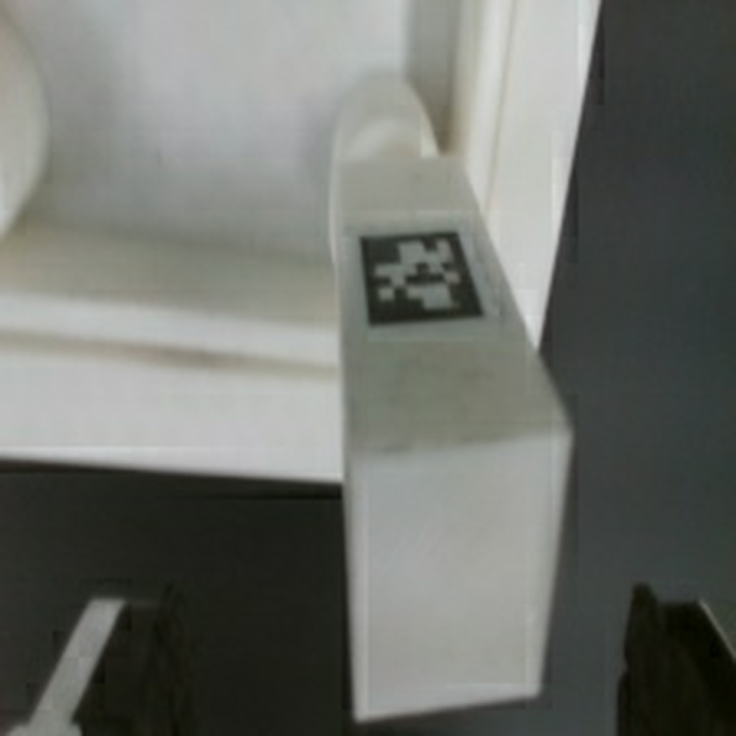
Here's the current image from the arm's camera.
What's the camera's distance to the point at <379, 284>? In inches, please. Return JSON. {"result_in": 3.5}
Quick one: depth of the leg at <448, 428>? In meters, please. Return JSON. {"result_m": 0.068}
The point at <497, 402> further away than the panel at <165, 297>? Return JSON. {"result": false}
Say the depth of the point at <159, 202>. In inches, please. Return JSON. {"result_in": 6.3}
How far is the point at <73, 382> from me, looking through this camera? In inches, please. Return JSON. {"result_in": 5.8}
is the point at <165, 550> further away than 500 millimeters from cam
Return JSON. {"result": false}
